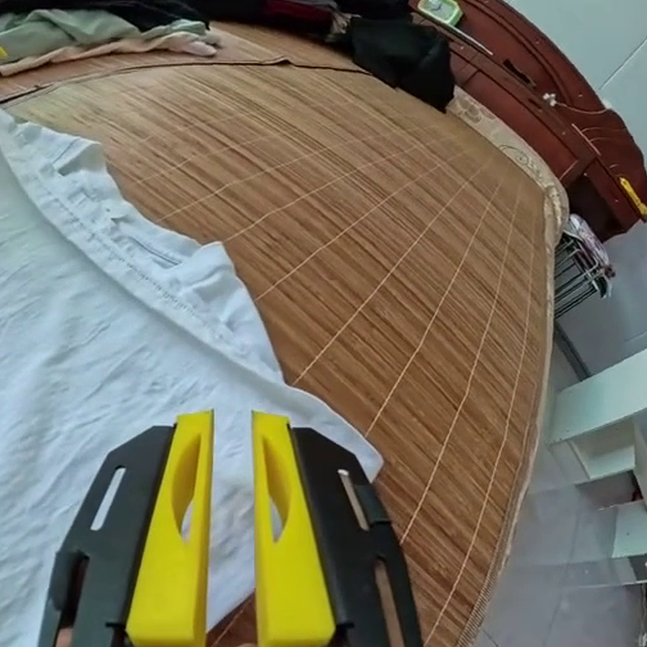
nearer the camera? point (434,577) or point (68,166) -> point (434,577)
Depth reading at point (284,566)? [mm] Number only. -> 60
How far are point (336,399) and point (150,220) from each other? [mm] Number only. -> 220
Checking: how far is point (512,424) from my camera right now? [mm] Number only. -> 378
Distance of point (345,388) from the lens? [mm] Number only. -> 283
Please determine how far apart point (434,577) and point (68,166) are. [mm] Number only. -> 479
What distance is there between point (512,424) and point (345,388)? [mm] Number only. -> 229
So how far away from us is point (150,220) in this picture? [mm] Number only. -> 291
